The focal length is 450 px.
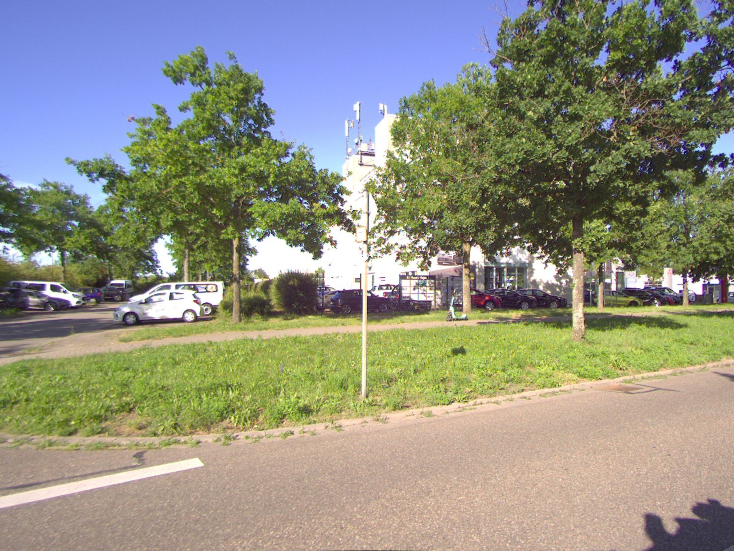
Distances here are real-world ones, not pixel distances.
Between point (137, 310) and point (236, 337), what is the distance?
1111 cm

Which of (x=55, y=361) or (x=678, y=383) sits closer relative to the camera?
(x=678, y=383)

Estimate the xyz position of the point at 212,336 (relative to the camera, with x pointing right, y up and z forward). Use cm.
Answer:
(-437, -166, 1281)

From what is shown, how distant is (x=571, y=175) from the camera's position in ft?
39.0

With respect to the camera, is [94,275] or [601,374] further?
[94,275]

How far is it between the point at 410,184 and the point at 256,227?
823 cm

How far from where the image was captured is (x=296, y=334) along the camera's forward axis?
12010 millimetres

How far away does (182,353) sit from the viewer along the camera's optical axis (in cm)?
931

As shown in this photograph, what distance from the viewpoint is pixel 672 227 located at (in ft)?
114

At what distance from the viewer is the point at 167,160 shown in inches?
564

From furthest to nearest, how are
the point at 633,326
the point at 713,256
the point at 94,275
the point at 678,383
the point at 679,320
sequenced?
the point at 94,275
the point at 713,256
the point at 679,320
the point at 633,326
the point at 678,383

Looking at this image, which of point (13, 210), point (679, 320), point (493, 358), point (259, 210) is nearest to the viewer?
point (493, 358)

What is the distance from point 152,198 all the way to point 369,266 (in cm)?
3378

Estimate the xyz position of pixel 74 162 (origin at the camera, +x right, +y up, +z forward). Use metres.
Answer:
(-8.97, 3.33, 14.06)

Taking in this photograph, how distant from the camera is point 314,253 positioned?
18.4 meters

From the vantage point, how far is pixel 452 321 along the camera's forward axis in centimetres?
1793

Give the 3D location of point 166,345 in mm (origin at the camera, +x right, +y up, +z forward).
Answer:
(-4616, -1549, 10498)

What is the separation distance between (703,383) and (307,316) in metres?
14.8

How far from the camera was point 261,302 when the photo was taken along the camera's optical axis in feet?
70.5

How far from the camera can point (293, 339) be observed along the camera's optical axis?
11.9 metres

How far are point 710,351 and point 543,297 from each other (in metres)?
25.5

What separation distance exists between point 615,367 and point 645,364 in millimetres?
645
